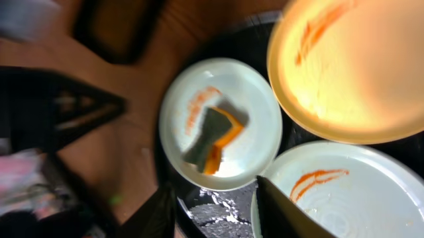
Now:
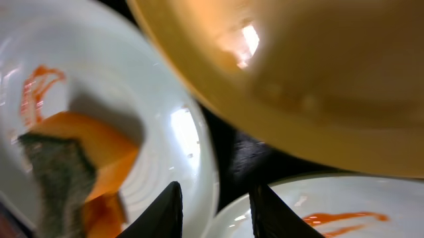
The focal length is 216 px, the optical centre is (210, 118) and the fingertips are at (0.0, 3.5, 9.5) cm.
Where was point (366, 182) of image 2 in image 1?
[346, 151]
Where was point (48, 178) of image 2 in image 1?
[206, 127]
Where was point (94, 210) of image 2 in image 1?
[212, 152]
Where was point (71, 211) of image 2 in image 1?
[208, 145]
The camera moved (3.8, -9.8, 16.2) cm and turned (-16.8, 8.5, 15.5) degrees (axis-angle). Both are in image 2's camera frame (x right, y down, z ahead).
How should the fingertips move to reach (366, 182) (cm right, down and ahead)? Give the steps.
Same point in image 1: (346, 151)
Lens distortion: small
With the camera's turn undone = (346, 151) rotated by (16.8, -8.5, -15.5) degrees = (303, 56)
Disparity in y = 56 - 182 = -126 px
Pixels from centre = 56 - 118 = -62 px
Depth = (focal length * move down - pixels from centre * move ahead) / disparity = (216 * (-9.8) - (-62) * 16.2) / (-126) = (-2116.8 - (-1004.4)) / (-126) = -1112.4 / (-126) = 8.8 cm
Right of the camera = (x - centre x) * depth / focal length = (366 - 210) * 8.8 / 216 = 6.4 cm
Down from the camera = (y - centre y) * depth / focal length = (182 - 118) * 8.8 / 216 = 2.6 cm
From the fingertips = (right, down, depth) - fingertips = (6.4, 2.6, 8.8) - (0.0, 3.5, 9.5) = (6.4, -0.9, -0.7) cm
Would the fingertips close on that exact spot? no
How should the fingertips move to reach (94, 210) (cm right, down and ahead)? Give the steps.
Same point in image 1: (212, 152)
Lens distortion: small
With the camera's turn undone = (212, 152) rotated by (16.8, -8.5, -15.5) degrees = (180, 91)
Disparity in y = 91 - 210 = -119 px
Pixels from centre = 91 - 118 = -27 px
Depth = (focal length * move down - pixels from centre * move ahead) / disparity = (216 * (-9.8) - (-27) * 16.2) / (-119) = (-2116.8 - (-437.4)) / (-119) = -1679.4 / (-119) = 14.1 cm
Right of the camera ≈ -7.7 cm
Down from the camera ≈ 6.1 cm
From the fingertips = (right, down, depth) - fingertips = (-7.7, 6.1, 14.1) - (0.0, 3.5, 9.5) = (-7.7, 2.6, 4.6) cm
Would the fingertips close on that exact spot? no
